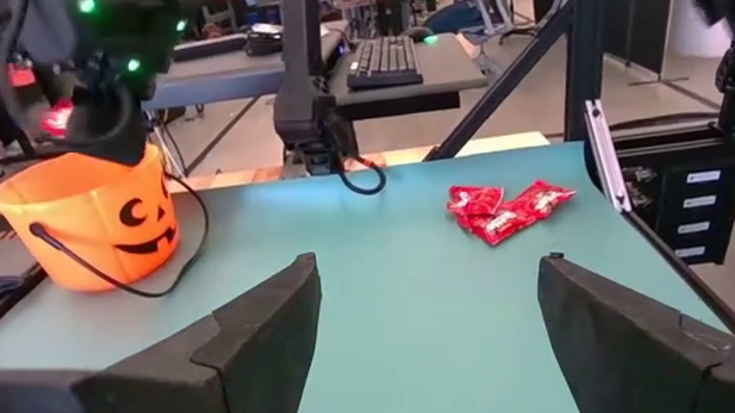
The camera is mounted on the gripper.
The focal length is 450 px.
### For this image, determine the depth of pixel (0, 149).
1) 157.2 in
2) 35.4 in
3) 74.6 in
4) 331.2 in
1

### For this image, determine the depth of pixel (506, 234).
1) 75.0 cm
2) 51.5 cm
2

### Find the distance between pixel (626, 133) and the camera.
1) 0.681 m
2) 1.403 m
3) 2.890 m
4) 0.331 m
1

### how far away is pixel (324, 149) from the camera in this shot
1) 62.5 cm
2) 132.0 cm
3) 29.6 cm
1

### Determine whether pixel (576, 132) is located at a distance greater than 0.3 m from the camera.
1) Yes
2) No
1

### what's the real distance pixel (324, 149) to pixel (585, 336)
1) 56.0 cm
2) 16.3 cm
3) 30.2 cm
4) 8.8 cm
1

